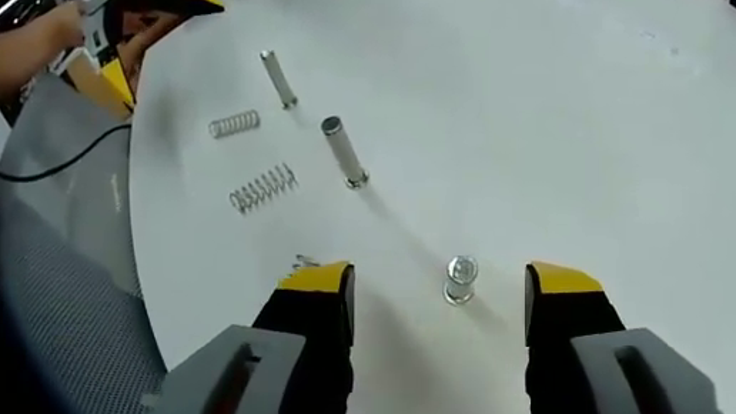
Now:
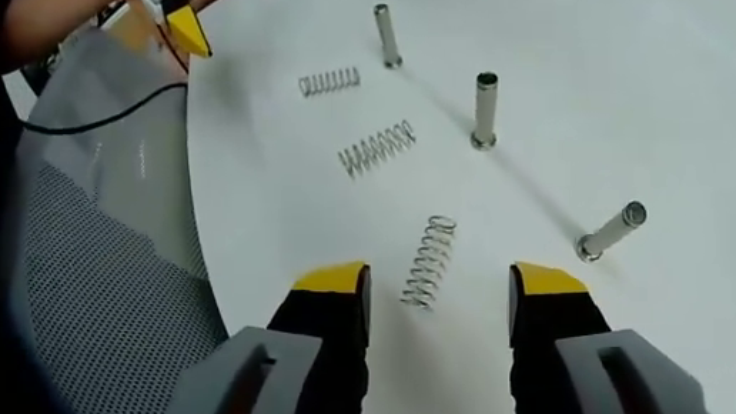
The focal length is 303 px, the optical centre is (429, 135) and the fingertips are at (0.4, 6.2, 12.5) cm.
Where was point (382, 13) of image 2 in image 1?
[270, 59]
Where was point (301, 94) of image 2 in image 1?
[213, 137]
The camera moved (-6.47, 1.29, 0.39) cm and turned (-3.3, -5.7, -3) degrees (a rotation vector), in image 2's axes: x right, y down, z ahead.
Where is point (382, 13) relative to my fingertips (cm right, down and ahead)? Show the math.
In image 1: (270, 59)
Lens distortion: too large to triangulate
Depth by eye ≈ 21.1 cm
Right of the camera ≈ -3.5 cm
Down from the camera ≈ -9.1 cm
Offset = (right, down, depth) − fingertips = (-3.5, -9.1, 21.1) − (0.4, 6.2, 12.5) = (-3.9, -15.3, 8.6) cm
Between the fingers? no
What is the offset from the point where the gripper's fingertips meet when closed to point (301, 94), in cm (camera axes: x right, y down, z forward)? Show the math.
In image 1: (213, 137)
Lens distortion: too large to triangulate
Depth by eye ≈ 24.6 cm
Right of the camera ≈ -11.2 cm
Down from the camera ≈ -3.6 cm
Offset = (right, down, depth) − fingertips = (-11.2, -3.6, 24.6) − (0.4, 6.2, 12.5) = (-11.6, -9.8, 12.1) cm
Between the fingers? no
